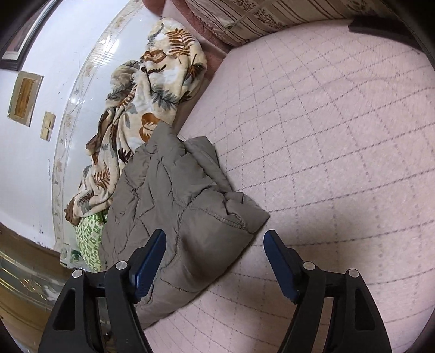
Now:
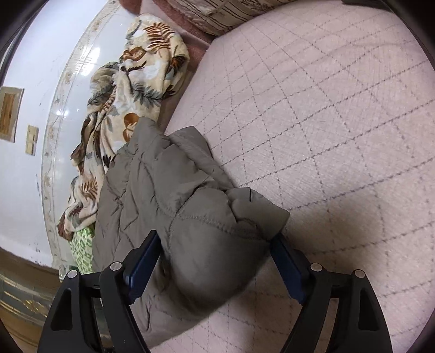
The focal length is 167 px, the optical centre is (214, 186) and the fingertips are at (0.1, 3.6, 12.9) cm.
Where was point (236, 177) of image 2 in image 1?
[235, 183]
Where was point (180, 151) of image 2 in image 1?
[192, 158]
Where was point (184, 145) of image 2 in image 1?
[196, 153]
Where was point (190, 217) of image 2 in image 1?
[197, 208]
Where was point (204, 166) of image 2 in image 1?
[210, 172]
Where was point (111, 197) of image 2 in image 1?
[128, 189]
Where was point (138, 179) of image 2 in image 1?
[156, 176]
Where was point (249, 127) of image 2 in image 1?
[250, 143]
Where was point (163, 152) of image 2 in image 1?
[180, 159]
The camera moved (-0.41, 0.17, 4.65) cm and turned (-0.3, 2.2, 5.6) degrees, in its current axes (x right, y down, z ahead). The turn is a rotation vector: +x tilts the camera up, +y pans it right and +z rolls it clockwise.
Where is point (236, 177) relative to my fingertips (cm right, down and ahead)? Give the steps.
Same point in image 1: (235, 183)
Lens distortion: small
With the camera's turn undone = (235, 183) rotated by (0.3, -2.2, -5.6) degrees = (228, 180)
Shift in x = 228 - 236 = -8 px, too small to triangulate
Depth ≈ 17.1 cm
Right of the camera = (x - centre x) × depth / focal length = (236 - 214) × 17.1 / 167 = 2.3 cm
Down from the camera = (y - centre y) × depth / focal length = (177 - 186) × 17.1 / 167 = -0.9 cm
From the fingertips = (right, down, depth) - fingertips = (2.3, -0.9, 17.1) - (0.1, 3.6, 12.9) = (2.2, -4.5, 4.2) cm
Would the fingertips close on that exact spot? no
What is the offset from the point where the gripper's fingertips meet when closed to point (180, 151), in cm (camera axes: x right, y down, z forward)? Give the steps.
Same point in image 1: (192, 158)
Lens distortion: small
With the camera's turn undone = (192, 158) rotated by (0.3, -2.2, -5.6) degrees = (183, 160)
Shift in y = 160 - 151 = 9 px, too small to triangulate
Depth ≈ 14.1 cm
Right of the camera ≈ -3.0 cm
Down from the camera ≈ -3.1 cm
From the fingertips = (right, down, depth) - fingertips = (-3.0, -3.1, 14.1) - (0.1, 3.6, 12.9) = (-3.1, -6.7, 1.2) cm
Would the fingertips close on that exact spot? no
